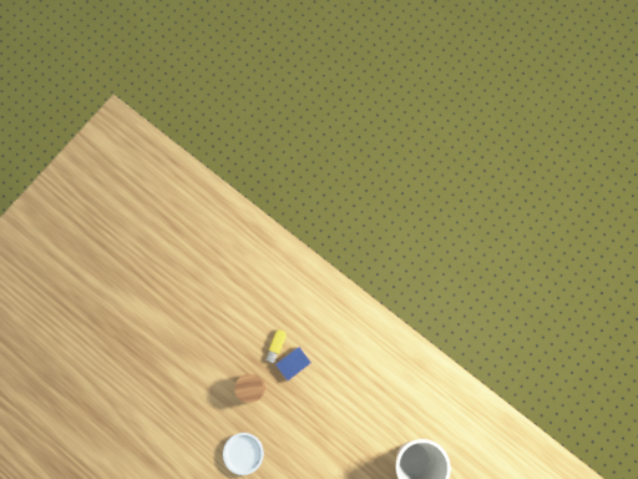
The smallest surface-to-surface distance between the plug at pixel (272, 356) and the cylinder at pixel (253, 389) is 1 in.
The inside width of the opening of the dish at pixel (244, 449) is 2 in.
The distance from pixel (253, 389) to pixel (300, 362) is 3 in.
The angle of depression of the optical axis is 78 deg.
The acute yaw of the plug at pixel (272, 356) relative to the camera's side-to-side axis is 69 deg.
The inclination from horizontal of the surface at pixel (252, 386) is 1 deg.
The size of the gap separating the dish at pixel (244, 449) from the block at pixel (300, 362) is 4 in.
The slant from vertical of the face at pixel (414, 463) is 90 deg.
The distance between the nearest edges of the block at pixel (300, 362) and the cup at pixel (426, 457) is 7 in.
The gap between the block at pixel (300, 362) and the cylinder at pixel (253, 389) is 1 in.
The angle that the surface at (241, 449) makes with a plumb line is 90 deg.
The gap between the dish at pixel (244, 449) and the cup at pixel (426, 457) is 7 in.
